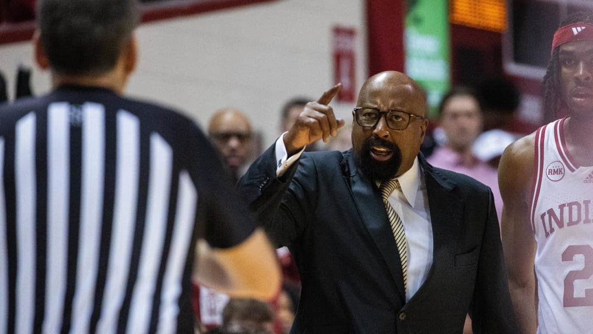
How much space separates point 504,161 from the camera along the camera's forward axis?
7.23 meters

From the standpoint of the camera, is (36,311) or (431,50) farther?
(431,50)

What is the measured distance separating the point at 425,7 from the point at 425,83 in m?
0.90

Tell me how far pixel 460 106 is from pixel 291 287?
1657 mm

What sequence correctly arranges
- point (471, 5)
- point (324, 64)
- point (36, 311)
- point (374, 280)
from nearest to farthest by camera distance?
1. point (36, 311)
2. point (374, 280)
3. point (324, 64)
4. point (471, 5)

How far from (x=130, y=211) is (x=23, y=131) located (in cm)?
29

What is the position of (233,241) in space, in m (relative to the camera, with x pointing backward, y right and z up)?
(-4.14, -0.15, -0.17)

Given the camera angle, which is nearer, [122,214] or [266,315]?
[122,214]

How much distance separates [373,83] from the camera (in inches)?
263

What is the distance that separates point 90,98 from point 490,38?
64.3 feet

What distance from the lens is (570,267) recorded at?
658 cm

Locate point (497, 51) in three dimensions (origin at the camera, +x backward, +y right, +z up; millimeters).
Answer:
(-23578, 2640, 1513)

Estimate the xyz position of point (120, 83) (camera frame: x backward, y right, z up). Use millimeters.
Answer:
(-4070, -400, 190)

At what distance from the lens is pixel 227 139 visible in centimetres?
1178

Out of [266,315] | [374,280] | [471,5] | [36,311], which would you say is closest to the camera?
[36,311]

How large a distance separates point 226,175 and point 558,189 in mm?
2840

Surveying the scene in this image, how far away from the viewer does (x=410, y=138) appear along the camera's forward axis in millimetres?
6641

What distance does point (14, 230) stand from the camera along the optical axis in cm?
380

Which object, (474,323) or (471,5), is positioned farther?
(471,5)

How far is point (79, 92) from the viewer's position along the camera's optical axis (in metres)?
3.95

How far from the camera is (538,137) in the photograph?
23.4ft

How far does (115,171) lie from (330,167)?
299 centimetres

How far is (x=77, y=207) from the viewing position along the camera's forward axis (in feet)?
12.4
